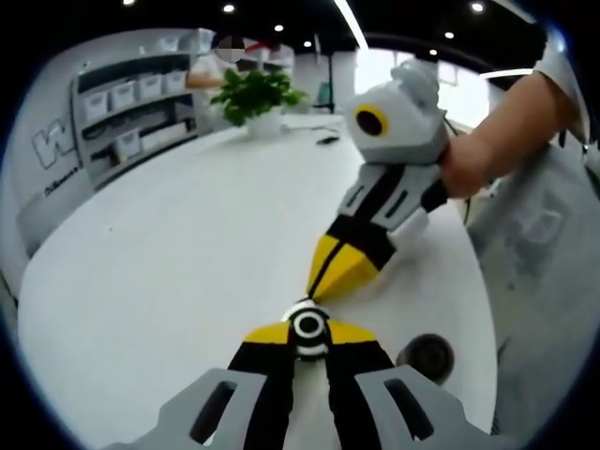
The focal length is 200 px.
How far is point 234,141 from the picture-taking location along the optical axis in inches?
28.73

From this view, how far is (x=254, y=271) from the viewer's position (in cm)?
18.4

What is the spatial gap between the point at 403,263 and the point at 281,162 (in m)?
0.353

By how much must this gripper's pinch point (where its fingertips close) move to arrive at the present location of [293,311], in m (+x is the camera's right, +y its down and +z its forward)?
(-0.011, -0.002, 0.015)

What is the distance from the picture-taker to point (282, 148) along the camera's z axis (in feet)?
1.804

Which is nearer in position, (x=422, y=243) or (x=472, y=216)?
(x=422, y=243)

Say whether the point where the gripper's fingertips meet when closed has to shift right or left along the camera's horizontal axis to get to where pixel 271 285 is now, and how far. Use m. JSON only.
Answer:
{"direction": "left", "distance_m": 0.033}

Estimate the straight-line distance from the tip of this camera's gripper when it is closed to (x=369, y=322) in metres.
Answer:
0.053

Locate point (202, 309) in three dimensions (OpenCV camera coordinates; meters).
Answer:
(-0.090, 0.069, 0.147)

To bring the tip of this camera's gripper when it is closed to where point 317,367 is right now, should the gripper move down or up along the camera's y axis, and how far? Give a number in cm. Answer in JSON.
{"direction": "down", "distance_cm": 3.4}

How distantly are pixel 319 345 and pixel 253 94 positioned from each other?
75.0cm

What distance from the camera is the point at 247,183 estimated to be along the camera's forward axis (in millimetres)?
353

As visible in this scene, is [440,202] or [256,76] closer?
[440,202]

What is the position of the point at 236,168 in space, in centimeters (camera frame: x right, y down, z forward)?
(-16.0, -14.6, 43.3)

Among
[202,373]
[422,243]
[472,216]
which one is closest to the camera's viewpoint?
[202,373]

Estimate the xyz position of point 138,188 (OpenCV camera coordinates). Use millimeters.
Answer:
(-474, -118, 412)

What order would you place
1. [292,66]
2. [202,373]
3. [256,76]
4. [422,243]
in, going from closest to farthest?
[202,373], [422,243], [256,76], [292,66]

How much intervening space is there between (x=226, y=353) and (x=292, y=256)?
0.113m

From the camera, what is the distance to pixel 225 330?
13.4 cm

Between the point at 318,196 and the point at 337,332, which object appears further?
the point at 318,196

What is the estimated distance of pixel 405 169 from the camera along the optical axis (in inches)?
5.39

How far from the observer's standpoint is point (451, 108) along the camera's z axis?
2960 mm

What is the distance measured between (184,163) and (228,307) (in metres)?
0.586

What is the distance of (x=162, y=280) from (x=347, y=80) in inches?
203.11

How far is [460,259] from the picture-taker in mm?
182

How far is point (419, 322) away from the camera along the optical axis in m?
0.131

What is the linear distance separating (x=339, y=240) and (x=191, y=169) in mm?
504
